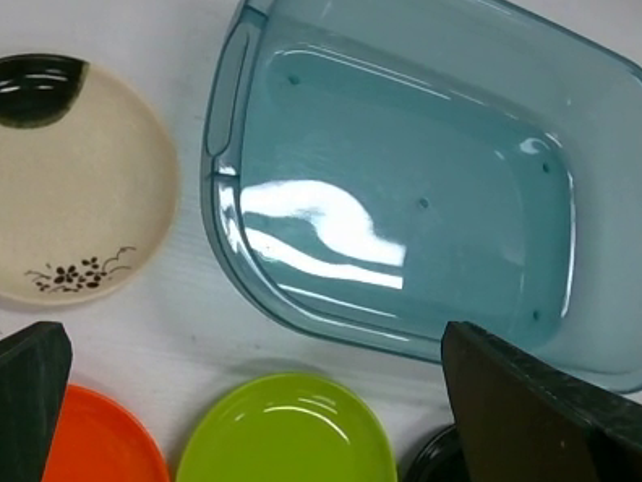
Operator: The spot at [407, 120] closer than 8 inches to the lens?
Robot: No
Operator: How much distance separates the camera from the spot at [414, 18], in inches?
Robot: 18.1 inches.
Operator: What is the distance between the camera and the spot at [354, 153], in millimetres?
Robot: It's about 472 millimetres away.
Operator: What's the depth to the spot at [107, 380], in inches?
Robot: Close to 14.5 inches.
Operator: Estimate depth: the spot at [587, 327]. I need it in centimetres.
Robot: 53.2 centimetres.
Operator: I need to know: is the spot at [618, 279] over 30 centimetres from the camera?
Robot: Yes
